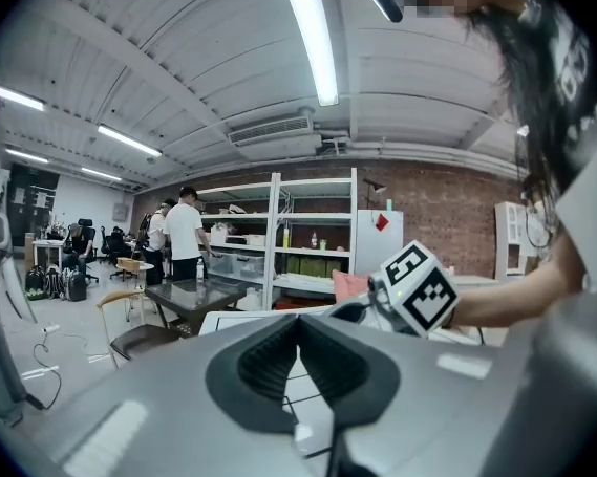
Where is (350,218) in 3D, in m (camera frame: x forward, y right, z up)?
(1.777, 0.607, 0.230)

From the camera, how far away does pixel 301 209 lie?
8.535ft

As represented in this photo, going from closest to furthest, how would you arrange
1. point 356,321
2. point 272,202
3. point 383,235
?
point 356,321 → point 383,235 → point 272,202

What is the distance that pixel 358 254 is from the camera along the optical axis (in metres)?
1.76

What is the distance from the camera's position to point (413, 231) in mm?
2145

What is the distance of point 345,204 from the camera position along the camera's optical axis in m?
2.41

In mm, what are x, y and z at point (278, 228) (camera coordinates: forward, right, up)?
(2384, -303, 160)

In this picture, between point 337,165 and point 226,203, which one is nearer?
point 337,165

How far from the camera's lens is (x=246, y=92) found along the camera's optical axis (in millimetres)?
1551

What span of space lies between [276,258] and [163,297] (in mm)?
1724

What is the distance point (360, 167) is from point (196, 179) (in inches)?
147.22

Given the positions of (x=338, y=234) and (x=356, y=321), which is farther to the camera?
(x=338, y=234)

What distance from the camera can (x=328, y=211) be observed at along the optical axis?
2.48 metres

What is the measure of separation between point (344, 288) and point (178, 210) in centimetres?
206.7

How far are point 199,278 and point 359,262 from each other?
1743mm

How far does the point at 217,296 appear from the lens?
43.74 inches

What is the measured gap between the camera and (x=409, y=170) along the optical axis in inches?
86.21

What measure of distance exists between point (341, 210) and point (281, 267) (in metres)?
1.32

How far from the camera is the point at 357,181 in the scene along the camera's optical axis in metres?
2.42

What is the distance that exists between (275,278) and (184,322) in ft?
3.89

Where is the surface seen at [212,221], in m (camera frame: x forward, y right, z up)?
(2.699, -1.591, 0.310)

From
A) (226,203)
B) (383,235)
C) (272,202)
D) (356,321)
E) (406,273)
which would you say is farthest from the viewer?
(226,203)
